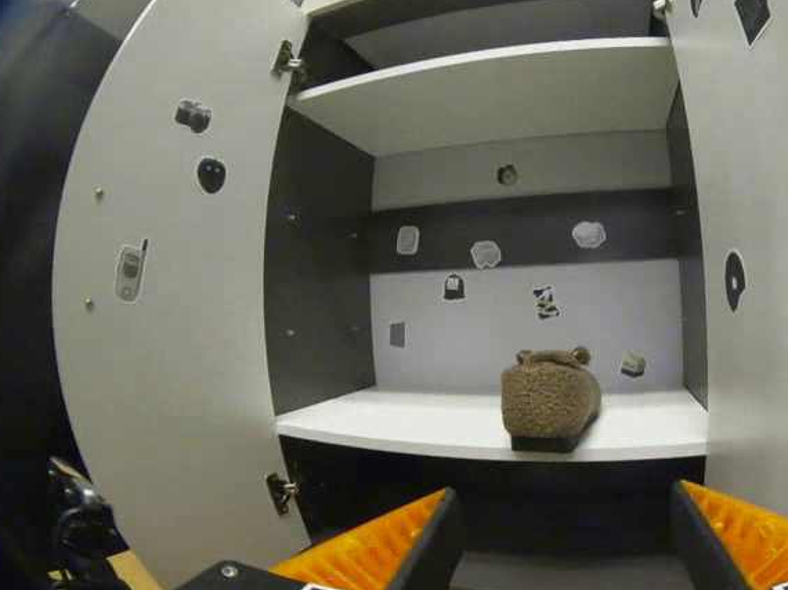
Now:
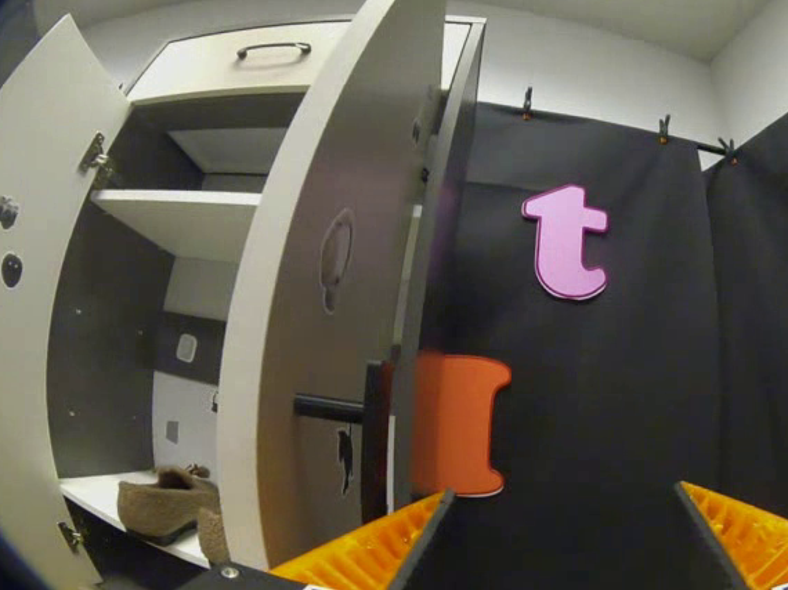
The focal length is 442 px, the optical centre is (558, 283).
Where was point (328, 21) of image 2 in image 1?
out of view
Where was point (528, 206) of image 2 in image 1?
hidden
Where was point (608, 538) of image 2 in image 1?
out of view
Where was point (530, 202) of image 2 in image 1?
hidden
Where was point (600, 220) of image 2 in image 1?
hidden
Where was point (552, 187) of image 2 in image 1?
hidden
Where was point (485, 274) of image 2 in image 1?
hidden
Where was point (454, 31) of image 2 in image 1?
out of view
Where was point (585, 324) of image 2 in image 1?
out of view
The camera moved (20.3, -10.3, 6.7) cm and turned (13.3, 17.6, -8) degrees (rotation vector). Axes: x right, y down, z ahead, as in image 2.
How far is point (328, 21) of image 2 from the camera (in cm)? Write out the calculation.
Same point in image 1: out of view, so can't triangulate
Depth by eye ≈ 50.1 cm
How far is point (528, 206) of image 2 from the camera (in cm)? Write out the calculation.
Same point in image 1: hidden, so can't triangulate
Depth by eye ≈ 100.4 cm
